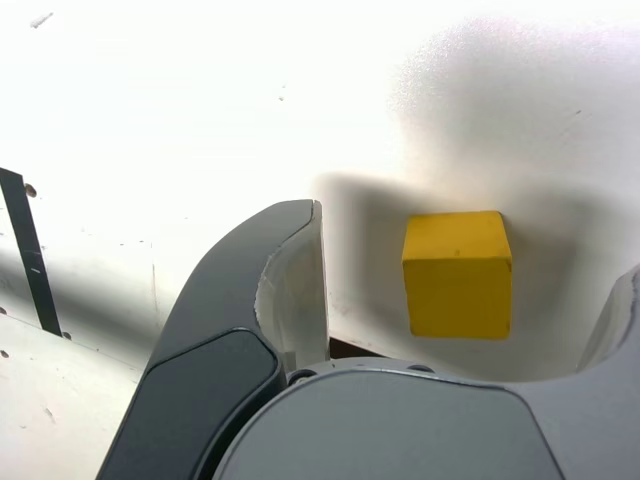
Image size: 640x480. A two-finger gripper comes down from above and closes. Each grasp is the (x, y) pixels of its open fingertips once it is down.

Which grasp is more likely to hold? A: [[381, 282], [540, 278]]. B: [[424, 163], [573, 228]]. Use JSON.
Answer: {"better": "A", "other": "slips"}

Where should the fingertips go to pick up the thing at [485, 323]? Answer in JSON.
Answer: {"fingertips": [[387, 261], [530, 258]]}

